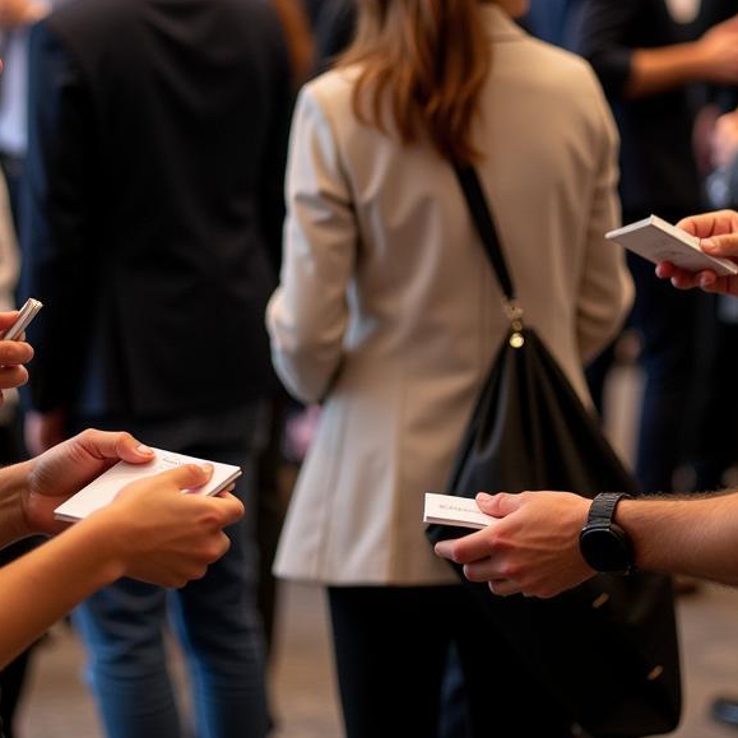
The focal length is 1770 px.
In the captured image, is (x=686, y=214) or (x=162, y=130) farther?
(x=686, y=214)

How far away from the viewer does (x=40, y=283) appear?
2937 millimetres

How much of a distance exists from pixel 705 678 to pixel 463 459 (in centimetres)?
202

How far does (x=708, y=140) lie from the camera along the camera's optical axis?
18.9 ft

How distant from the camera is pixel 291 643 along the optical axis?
14.7ft

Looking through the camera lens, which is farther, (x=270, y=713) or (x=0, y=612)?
(x=270, y=713)

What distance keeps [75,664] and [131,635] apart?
4.49 feet

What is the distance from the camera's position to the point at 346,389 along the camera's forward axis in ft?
8.29

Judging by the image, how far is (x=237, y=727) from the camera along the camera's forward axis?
3.08 metres

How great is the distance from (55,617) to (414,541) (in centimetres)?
108

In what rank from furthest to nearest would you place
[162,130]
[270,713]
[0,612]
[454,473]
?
[270,713], [162,130], [454,473], [0,612]

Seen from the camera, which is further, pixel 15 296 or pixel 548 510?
pixel 15 296

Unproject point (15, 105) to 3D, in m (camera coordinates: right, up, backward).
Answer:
(-0.94, 0.70, -4.67)

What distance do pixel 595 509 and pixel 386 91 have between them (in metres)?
0.87

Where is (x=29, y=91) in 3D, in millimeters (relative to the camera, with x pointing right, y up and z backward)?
(-572, 468, -2949)

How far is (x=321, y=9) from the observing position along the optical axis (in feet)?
15.6

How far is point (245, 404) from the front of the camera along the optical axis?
124 inches

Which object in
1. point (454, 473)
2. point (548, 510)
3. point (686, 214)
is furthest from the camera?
point (686, 214)

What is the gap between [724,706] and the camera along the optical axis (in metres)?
3.95

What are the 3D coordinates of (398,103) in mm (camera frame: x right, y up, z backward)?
(40, 361, -2398)

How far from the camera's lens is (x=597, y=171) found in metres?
2.56

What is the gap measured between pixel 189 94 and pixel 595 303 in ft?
2.68

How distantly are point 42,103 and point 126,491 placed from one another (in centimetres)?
156
